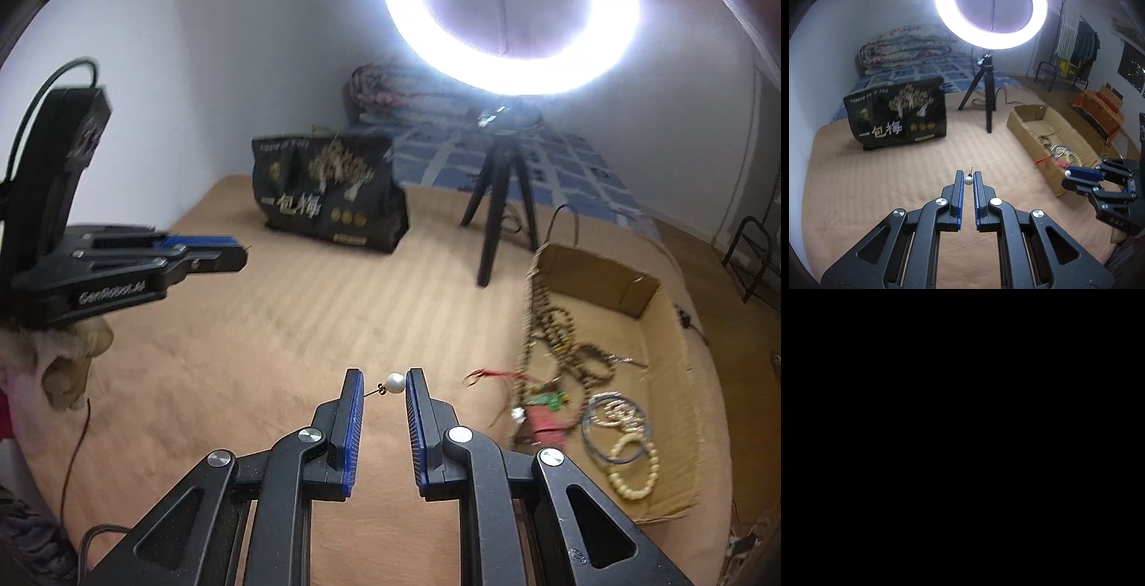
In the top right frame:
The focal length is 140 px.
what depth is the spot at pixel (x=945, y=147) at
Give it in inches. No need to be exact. 13 in
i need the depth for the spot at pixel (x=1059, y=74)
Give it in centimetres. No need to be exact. 154 cm
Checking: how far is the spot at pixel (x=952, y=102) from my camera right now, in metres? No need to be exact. 0.47 m
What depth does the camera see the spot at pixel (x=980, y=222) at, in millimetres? 65 mm
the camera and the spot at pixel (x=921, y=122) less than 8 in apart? no
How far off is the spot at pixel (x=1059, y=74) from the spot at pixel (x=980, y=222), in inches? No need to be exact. 89 in
